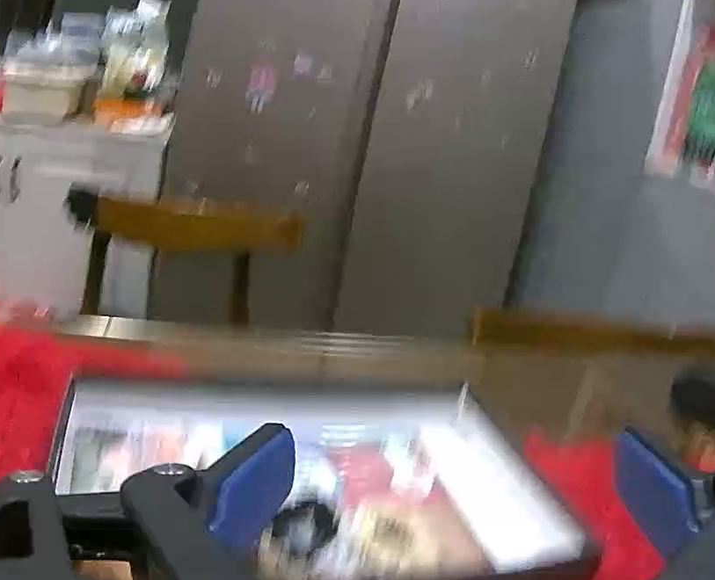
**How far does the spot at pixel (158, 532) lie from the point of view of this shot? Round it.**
It's 8 cm away.

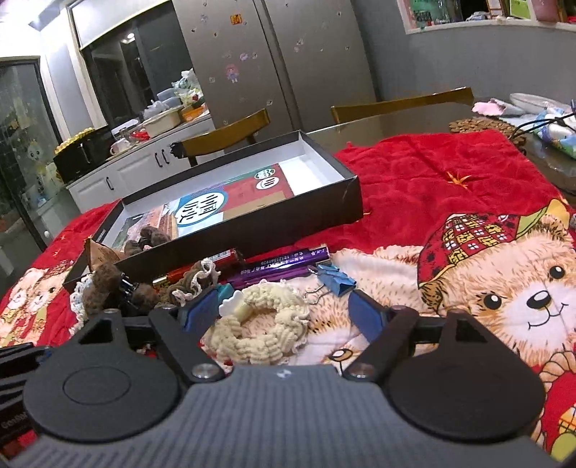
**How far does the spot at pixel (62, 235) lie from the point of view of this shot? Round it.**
It's 50 cm away.

